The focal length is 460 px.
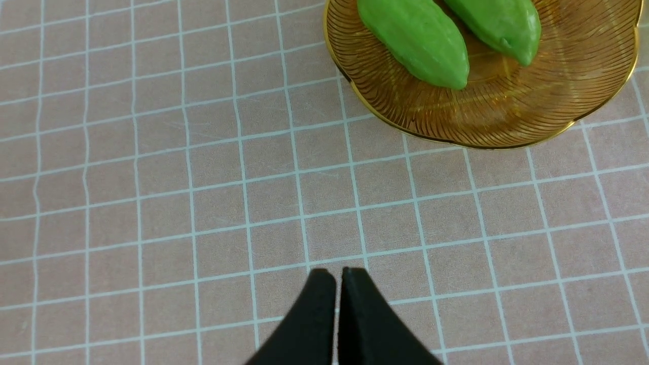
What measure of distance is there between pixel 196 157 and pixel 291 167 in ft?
0.283

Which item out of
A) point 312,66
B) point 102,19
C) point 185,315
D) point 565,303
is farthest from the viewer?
point 102,19

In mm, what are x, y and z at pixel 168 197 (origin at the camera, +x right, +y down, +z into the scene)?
(-137, 8, 400)

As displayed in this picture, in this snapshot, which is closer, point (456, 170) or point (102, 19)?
point (456, 170)

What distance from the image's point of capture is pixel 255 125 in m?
0.406

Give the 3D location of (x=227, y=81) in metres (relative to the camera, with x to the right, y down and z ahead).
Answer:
(-0.091, -0.098, 0.420)

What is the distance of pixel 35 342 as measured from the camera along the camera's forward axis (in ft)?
1.254

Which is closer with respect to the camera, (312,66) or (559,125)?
(559,125)

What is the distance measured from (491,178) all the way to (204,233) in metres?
0.242

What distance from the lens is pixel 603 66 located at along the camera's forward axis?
1.197 ft

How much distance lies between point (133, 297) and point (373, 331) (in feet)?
1.146

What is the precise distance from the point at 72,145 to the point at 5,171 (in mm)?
67

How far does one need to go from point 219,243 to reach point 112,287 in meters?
0.097

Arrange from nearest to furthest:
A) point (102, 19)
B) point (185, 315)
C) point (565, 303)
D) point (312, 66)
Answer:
point (565, 303) → point (185, 315) → point (312, 66) → point (102, 19)

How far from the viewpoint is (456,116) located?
1.255 ft

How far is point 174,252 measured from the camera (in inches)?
15.27

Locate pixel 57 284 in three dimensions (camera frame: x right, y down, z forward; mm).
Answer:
(-229, 82, 392)

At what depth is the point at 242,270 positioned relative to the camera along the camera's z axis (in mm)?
377

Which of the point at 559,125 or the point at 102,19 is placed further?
the point at 102,19

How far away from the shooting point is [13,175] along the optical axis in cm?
42.2

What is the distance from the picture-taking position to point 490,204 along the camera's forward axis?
365mm

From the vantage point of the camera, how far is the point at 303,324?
0.286 ft

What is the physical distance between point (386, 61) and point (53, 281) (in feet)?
1.131
